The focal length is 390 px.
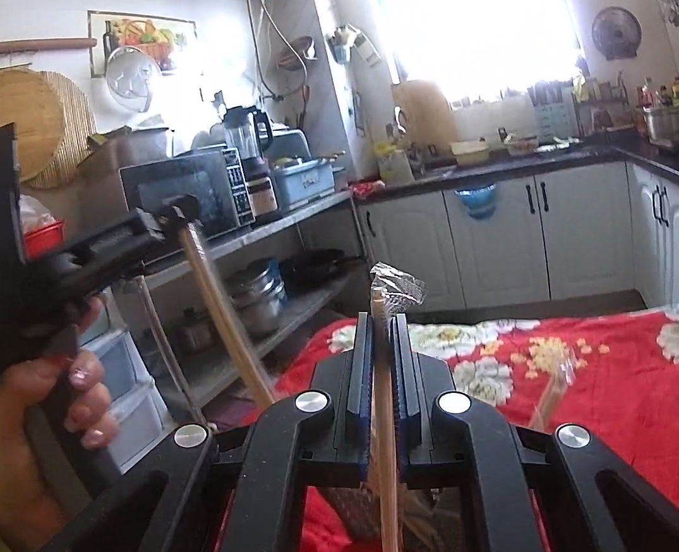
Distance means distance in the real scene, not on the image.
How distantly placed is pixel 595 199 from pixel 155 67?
1825mm

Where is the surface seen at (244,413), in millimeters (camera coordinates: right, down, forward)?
(-283, 403, 1064)

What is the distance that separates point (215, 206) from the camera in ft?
3.732

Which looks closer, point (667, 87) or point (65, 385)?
point (65, 385)

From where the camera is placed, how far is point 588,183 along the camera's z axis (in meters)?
1.303

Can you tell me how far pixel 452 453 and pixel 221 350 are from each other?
128.2 centimetres

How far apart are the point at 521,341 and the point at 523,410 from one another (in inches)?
6.15

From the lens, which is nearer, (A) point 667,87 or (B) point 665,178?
(B) point 665,178

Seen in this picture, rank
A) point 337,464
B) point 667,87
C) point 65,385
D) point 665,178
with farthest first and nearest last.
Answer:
1. point 667,87
2. point 665,178
3. point 65,385
4. point 337,464

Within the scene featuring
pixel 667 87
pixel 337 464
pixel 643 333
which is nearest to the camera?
pixel 337 464

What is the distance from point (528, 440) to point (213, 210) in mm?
1167

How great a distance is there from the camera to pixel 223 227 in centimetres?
116.1

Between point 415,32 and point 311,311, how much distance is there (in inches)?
68.47

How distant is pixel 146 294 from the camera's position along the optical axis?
2.898 feet

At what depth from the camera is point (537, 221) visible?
146.6 cm

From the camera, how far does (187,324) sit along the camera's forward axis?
1.275 metres

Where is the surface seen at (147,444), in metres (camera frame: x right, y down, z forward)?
(-0.521, 0.463, 0.883)

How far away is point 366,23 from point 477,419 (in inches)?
96.79

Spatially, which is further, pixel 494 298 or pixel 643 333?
pixel 494 298

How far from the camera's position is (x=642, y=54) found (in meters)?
1.292

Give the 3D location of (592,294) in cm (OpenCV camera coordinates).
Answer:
(111.9, 11.0, 147.1)

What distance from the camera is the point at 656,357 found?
0.388m

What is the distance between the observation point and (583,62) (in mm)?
1510
